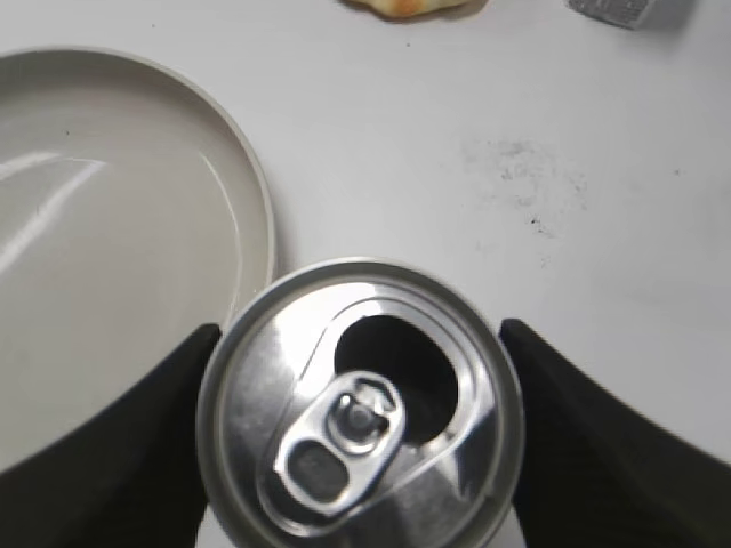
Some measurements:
Where in the image do you see the cola, and how far from the camera (in cm)?
x=360, y=418, 8.6 cm
Point to a plate, then give the depth in cm.
x=246, y=190, 25.0 cm
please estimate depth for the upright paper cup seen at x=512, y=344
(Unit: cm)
I can't answer that: there isn't an upright paper cup in the photo.
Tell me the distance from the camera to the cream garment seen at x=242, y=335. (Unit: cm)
I can't tell, because I don't see any cream garment.
